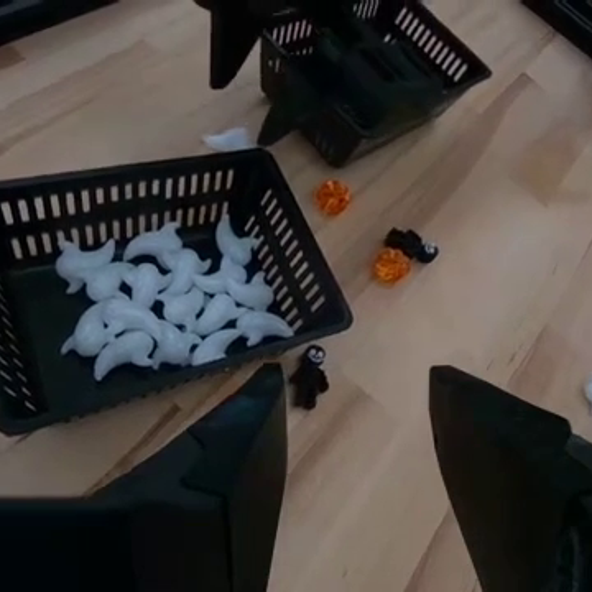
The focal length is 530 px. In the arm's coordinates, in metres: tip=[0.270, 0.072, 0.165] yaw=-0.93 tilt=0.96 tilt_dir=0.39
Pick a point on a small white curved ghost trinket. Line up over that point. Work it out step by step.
Small white curved ghost trinket: at (127, 351)
Spot straight below the gripper: (214, 530)
Gap right in the image ≈ -0.053 m
Gap up in the image ≈ 0.076 m
Image right, in the arm's axes = (cos(yaw), sin(yaw)) = (cos(-0.93), sin(-0.93)) = (0.598, -0.802)
Image up, in the arm's axes = (-sin(yaw), cos(yaw)) = (0.802, 0.598)
Move = gap right × image right + gap up × image up = -0.053 × (0.598, -0.802) + 0.076 × (0.802, 0.598) = (0.029, 0.088) m
Goal = tip + move = (0.270, 0.072) + (0.029, 0.088) = (0.299, 0.160) m
Distance to move = √(0.029² + 0.088²) = 0.093 m
Lined up to begin with (within 0.02 m)? 0.093 ≥ 0.02, so no
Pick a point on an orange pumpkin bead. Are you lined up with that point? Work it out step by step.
Orange pumpkin bead: at (333, 191)
Spot straight below the gripper: (214, 530)
Gap right in the image ≈ 0.053 m
Gap up in the image ≈ 0.211 m
Image right, in the arm's axes = (cos(yaw), sin(yaw)) = (cos(-0.93), sin(-0.93)) = (0.598, -0.802)
Image up, in the arm's axes = (-sin(yaw), cos(yaw)) = (0.802, 0.598)
Move = gap right × image right + gap up × image up = 0.053 × (0.598, -0.802) + 0.211 × (0.802, 0.598) = (0.201, 0.084) m
Goal = tip + move = (0.270, 0.072) + (0.201, 0.084) = (0.471, 0.156) m
Distance to move = √(0.201² + 0.084²) = 0.218 m
Lined up (within 0.02 m)? 0.218 ≥ 0.02, so no
